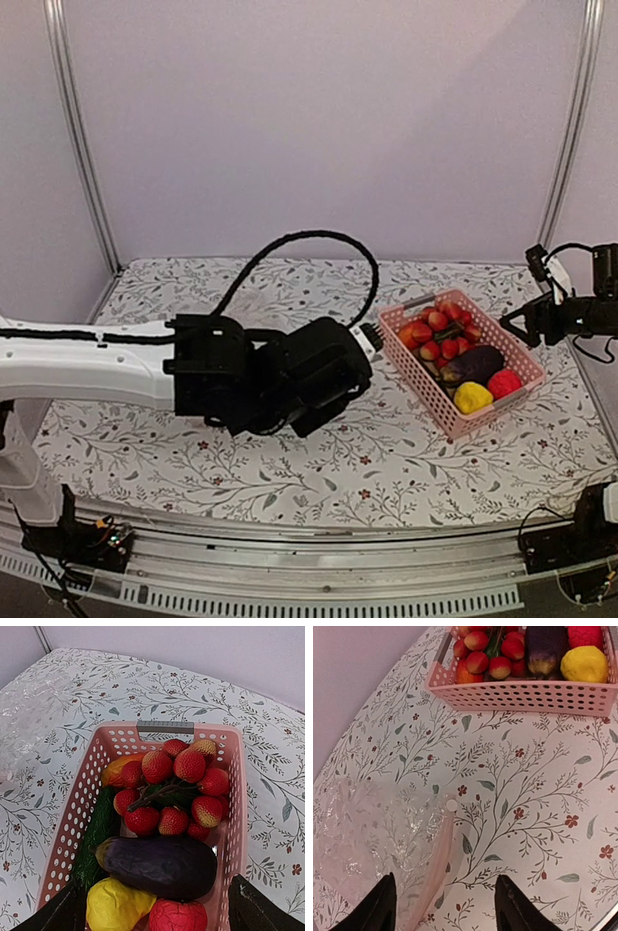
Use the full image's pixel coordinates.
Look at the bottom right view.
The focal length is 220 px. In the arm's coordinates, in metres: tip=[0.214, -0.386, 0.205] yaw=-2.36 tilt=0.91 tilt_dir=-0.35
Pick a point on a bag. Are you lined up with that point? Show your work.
Bag: at (378, 843)
Going straight down, the gripper lands at: (520, 860)
Gap right in the image ≈ -0.265 m
Gap up in the image ≈ 0.029 m
Image right, in the arm's axes = (cos(yaw), sin(yaw)) = (cos(-2.36), sin(-2.36)) = (-0.710, -0.704)
Image up, in the arm's axes = (-sin(yaw), cos(yaw)) = (0.704, -0.710)
Move = gap right * image right + gap up * image up = -0.265 * (-0.710, -0.704) + 0.029 * (0.704, -0.710) = (0.209, 0.166) m
Goal = tip + move = (0.214, -0.386) + (0.209, 0.166) = (0.423, -0.220) m
Length of the move = sqrt(0.209^2 + 0.166^2) = 0.267 m
Lined up (within 0.02 m)? 0.267 >= 0.02, so no
